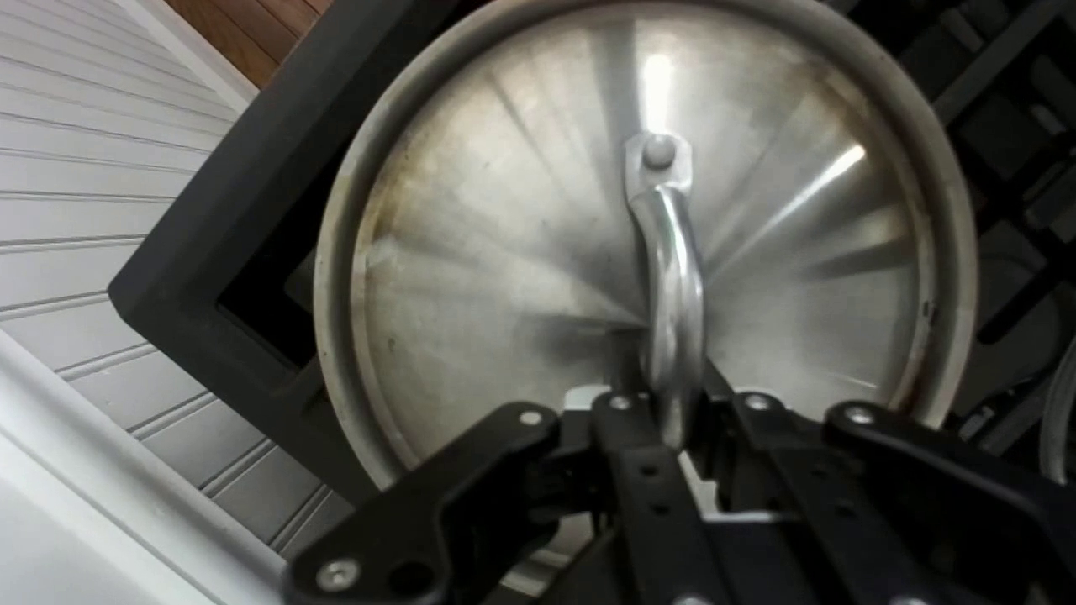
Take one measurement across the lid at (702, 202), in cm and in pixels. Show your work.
Physical size: about 18.5 cm
Opposite edges: (319, 261), (955, 164)
Apparent size = sqrt((955 - 319)^2 + (261 - 164)^2) = 643 px
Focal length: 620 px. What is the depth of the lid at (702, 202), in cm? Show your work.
Depth = focal length * physical size / apparent size = 620 * 18.5 / 643 = 17.8 cm
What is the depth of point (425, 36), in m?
0.210
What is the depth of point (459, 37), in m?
0.174
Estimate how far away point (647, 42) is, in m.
0.169
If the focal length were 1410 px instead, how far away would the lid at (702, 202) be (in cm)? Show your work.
Depth = focal length * physical size / apparent size = 1410 * 18.5 / 643 = 40.6 cm
